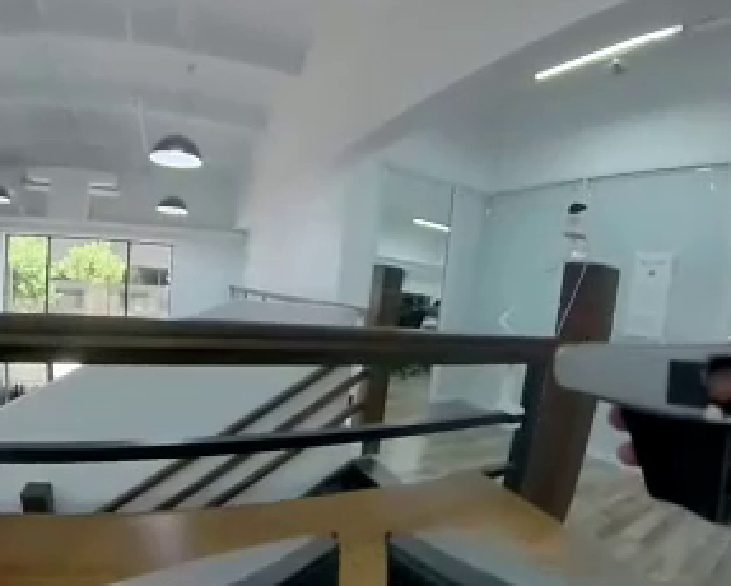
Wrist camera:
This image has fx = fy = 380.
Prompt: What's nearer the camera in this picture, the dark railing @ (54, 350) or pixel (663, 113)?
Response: The dark railing @ (54, 350) is nearer.

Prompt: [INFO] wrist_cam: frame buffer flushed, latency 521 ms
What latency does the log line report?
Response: The log line reports a latency of 521 ms.

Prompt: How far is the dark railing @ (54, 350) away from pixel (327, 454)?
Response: It's about 2.23 m.

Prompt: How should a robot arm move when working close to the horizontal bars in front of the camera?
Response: Slowly, keeping clear of the bars.

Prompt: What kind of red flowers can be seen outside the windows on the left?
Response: No red flowers; it's green foliage.

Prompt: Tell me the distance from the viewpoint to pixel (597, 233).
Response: 3.23 m.

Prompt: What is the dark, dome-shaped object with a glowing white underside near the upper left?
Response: It is a hanging pendant lamp.

